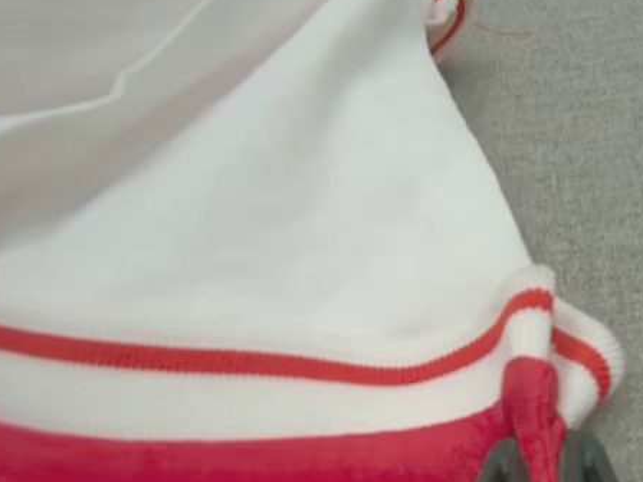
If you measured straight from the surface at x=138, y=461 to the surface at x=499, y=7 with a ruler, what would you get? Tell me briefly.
The surface at x=499, y=7 lies at a distance from the surface at x=138, y=461 of about 18.4 cm.
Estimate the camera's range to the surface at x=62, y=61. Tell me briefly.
The estimated depth of the surface at x=62, y=61 from the camera is 18.7 cm.
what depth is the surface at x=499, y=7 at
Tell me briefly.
Relative to the camera, the surface at x=499, y=7 sits at a depth of 23.7 cm.
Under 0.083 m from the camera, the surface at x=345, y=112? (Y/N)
N
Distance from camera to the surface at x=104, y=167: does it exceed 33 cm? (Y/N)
N
